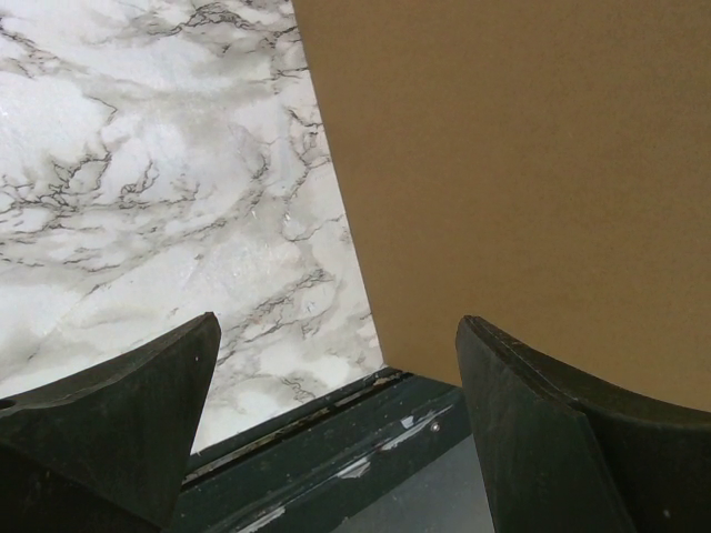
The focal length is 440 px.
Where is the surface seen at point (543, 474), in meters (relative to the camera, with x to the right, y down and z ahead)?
(0.035, 0.039, 0.082)

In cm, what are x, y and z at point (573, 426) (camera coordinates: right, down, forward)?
(3.5, 2.5, 7.1)

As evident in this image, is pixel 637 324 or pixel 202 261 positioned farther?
pixel 202 261

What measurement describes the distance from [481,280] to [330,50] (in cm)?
19.3

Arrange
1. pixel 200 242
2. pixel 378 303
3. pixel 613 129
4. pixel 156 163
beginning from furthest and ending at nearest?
pixel 378 303 → pixel 200 242 → pixel 156 163 → pixel 613 129

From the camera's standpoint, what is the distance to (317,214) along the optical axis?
0.357 meters

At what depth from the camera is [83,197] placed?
259 mm

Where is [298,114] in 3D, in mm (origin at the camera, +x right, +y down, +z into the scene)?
(-46, -120, 331)

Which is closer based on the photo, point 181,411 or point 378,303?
point 181,411

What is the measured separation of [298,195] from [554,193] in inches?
7.45

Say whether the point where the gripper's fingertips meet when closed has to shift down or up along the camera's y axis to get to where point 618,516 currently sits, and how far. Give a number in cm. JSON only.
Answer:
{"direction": "down", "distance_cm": 1.8}

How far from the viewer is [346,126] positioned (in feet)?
1.074

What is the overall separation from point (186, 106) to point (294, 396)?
24.4cm

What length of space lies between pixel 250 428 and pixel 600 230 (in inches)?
11.58

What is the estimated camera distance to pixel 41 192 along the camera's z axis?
24.6cm

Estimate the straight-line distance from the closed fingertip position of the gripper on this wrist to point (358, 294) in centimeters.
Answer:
24.9

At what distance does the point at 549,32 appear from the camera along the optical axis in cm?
20.4

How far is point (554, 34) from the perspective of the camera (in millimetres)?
202

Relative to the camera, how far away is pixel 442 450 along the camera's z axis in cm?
51.7

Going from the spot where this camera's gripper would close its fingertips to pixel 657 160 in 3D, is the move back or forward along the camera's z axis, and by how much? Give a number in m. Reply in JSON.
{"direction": "forward", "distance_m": 0.045}

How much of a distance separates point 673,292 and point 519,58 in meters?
0.142

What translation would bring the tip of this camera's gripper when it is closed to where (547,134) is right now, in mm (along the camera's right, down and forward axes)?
(104, -90, 75)

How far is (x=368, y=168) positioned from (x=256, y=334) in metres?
0.156

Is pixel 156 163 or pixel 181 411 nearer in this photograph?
pixel 181 411

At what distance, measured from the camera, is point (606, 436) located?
62 mm

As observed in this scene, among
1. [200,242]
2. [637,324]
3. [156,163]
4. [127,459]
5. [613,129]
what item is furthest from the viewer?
[200,242]

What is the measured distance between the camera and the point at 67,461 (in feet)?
0.232
